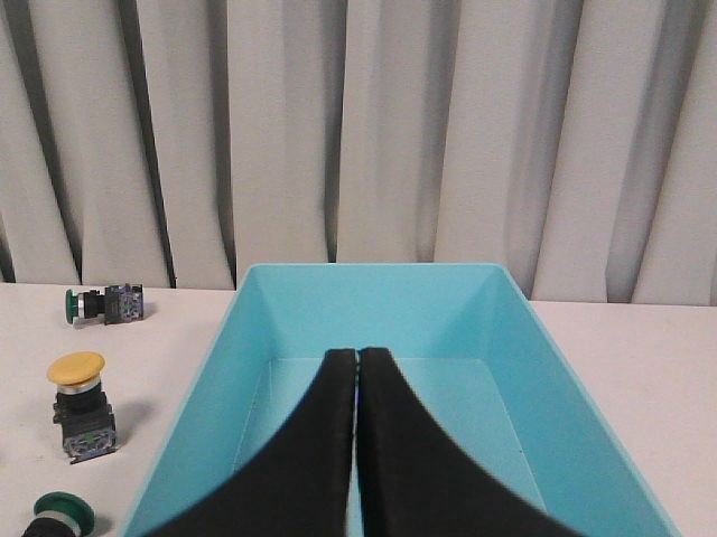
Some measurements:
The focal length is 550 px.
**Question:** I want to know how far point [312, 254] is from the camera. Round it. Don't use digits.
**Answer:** Twenty-six inches

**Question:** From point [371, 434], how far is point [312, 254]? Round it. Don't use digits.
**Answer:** Twenty-two inches

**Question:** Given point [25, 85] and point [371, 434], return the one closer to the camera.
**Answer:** Point [371, 434]

